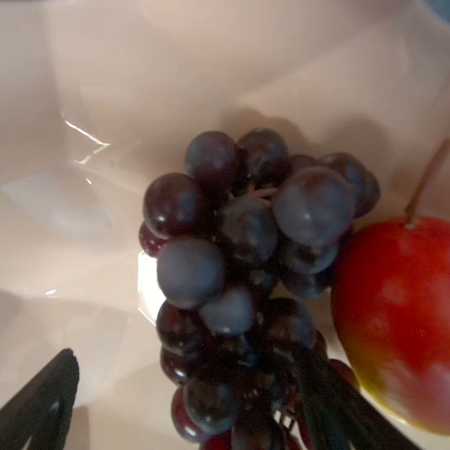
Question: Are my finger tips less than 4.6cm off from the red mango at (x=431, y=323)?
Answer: no

